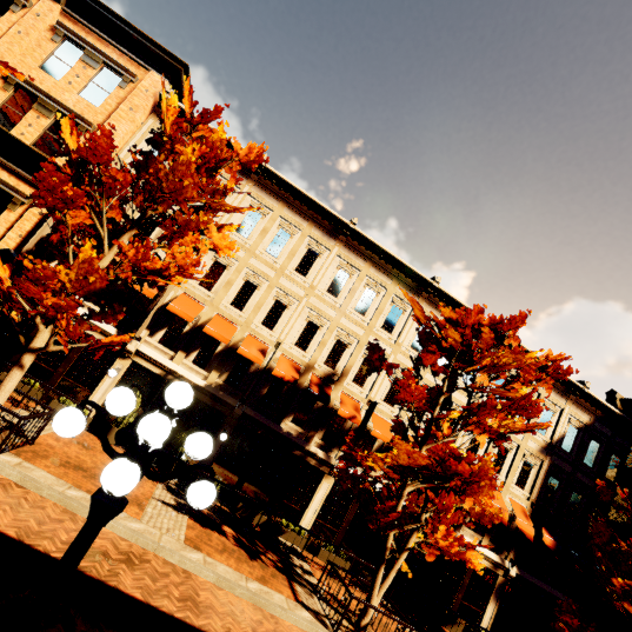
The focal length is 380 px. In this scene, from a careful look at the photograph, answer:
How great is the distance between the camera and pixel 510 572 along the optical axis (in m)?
17.5

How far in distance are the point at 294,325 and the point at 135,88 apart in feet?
40.5

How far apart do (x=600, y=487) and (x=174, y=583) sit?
16.1m

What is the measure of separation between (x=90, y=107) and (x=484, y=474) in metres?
20.4

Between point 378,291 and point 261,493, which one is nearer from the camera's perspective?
point 261,493

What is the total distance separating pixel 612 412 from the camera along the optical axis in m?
20.5

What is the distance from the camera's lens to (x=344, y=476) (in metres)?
11.0

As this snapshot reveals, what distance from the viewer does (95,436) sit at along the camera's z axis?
46.7 ft

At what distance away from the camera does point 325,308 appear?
17664mm

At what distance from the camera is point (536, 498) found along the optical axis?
1894cm

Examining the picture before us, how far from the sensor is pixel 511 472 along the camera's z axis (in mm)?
18793

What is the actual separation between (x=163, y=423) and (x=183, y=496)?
39.4 feet

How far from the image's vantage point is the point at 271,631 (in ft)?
26.5

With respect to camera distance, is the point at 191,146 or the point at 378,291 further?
the point at 378,291

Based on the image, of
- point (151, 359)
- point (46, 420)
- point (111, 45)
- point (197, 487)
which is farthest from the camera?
point (111, 45)

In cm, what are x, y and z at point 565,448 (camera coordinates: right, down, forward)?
(1319, 707, 2015)

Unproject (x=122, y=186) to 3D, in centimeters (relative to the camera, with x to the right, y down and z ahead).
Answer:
(-454, -302, 881)

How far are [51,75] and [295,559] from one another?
21762 millimetres

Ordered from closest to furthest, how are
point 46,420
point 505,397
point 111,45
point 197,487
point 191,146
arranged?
point 197,487, point 191,146, point 46,420, point 505,397, point 111,45

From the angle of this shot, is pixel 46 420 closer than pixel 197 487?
No

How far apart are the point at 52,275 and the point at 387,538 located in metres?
11.2

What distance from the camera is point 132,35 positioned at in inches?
654

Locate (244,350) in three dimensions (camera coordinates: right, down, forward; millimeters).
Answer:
(-2981, 1416, 15367)
